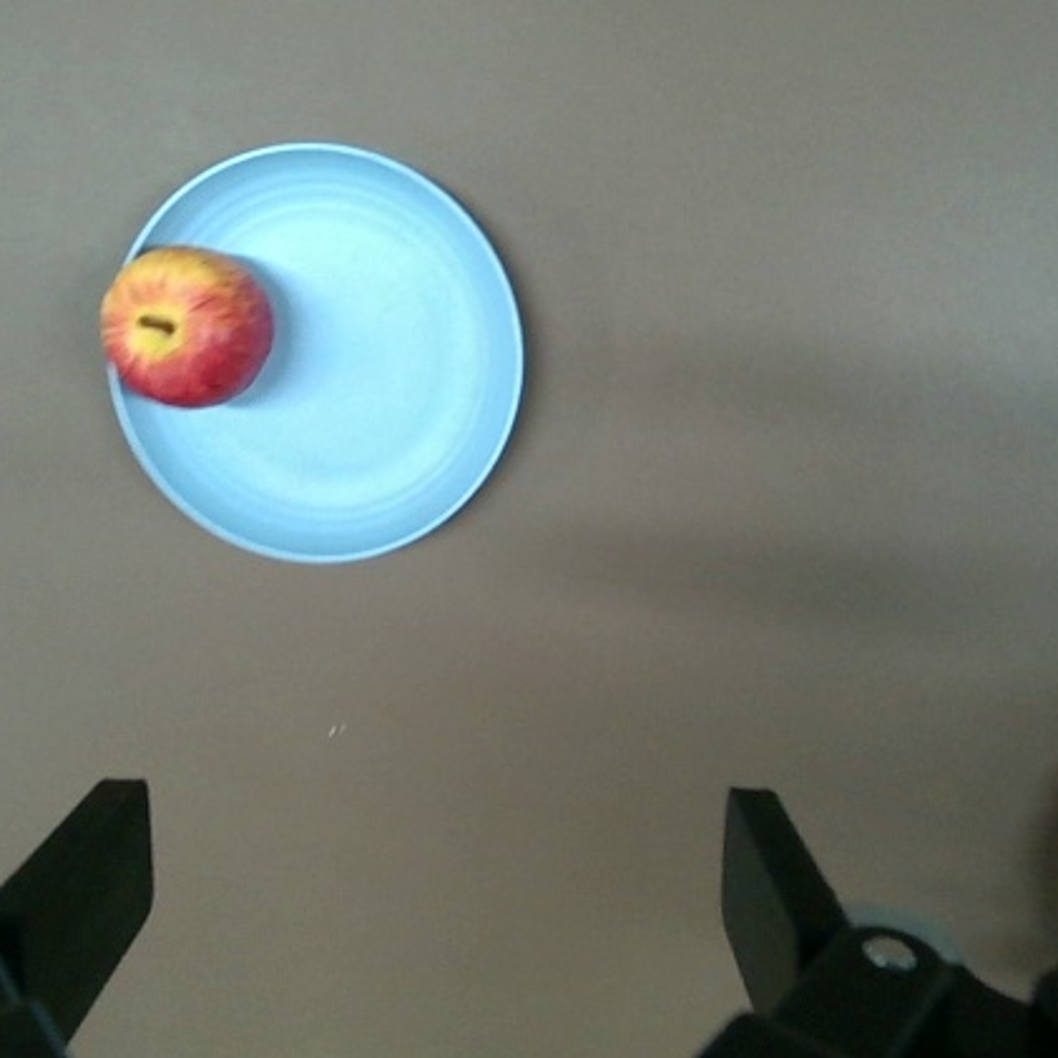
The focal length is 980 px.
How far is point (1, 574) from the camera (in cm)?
51.7
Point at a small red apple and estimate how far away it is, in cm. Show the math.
Location: (187, 315)
Endpoints: (101, 326), (272, 326)
Span in the image = 272 - 101 = 171 px
True span: about 7.5 cm
Depth = focal length * true span / span in the image = 980 * 7.5 / 171 = 43.0 cm
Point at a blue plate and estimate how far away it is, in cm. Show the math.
Location: (373, 425)
Endpoints: (285, 559), (352, 149)
Span in the image = sqrt((352 - 285)^2 + (559 - 149)^2) = 415 px
True span: about 20.2 cm
Depth = focal length * true span / span in the image = 980 * 20.2 / 415 = 47.7 cm
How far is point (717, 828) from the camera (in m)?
0.537
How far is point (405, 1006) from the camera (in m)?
0.564
